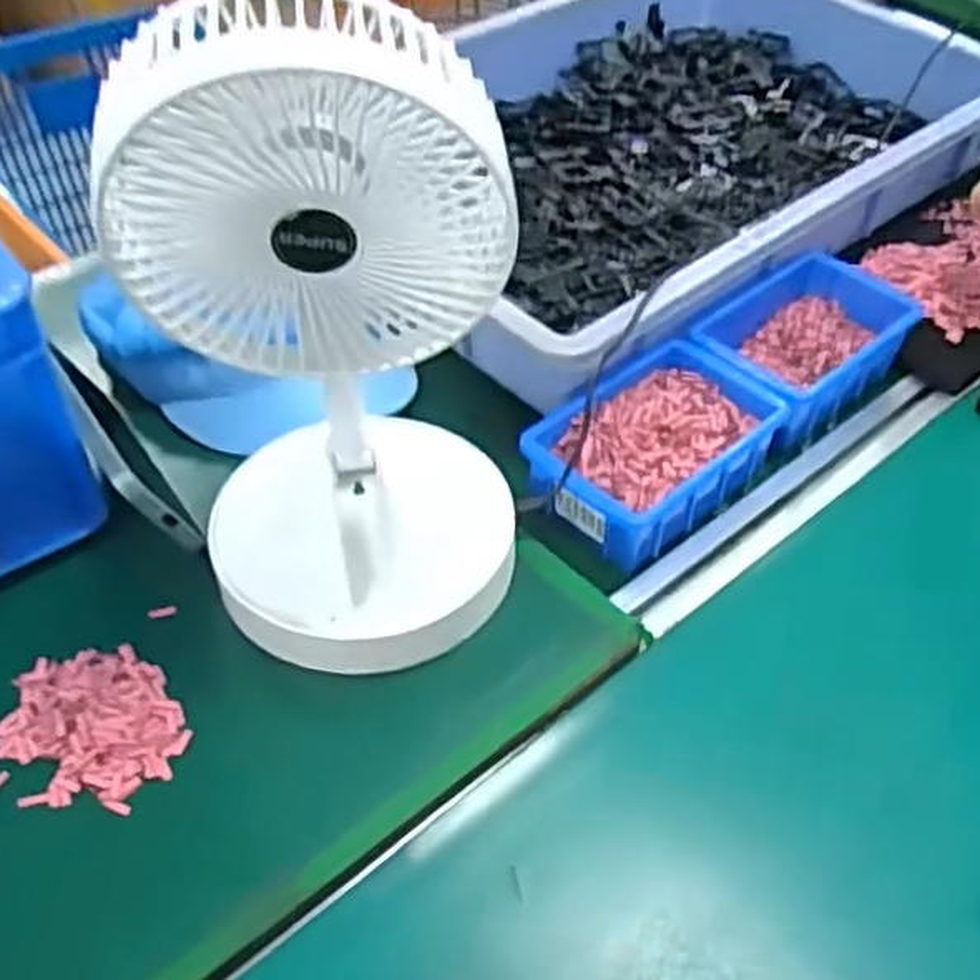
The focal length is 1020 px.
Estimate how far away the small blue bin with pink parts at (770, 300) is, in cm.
70.4
